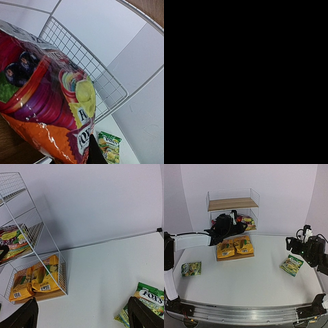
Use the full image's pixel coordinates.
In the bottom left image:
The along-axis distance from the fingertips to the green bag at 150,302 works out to 13 centimetres.
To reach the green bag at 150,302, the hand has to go right.
